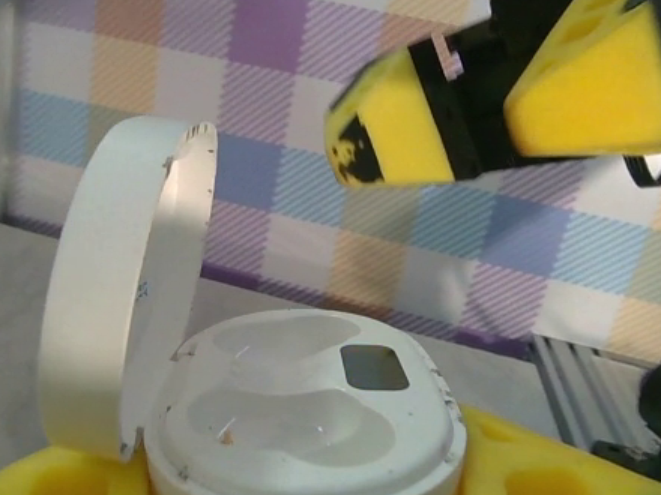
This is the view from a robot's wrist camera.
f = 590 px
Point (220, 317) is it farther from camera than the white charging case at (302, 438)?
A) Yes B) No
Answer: A)
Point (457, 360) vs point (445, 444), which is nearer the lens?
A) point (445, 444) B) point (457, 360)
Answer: A)
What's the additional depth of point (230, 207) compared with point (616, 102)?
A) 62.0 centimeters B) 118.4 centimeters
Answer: A)
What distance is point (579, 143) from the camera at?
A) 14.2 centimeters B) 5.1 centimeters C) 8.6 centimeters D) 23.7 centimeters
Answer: A)
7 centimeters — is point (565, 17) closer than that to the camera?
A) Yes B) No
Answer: B)
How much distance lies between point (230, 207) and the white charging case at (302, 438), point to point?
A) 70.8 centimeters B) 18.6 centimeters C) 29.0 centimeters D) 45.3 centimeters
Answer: A)
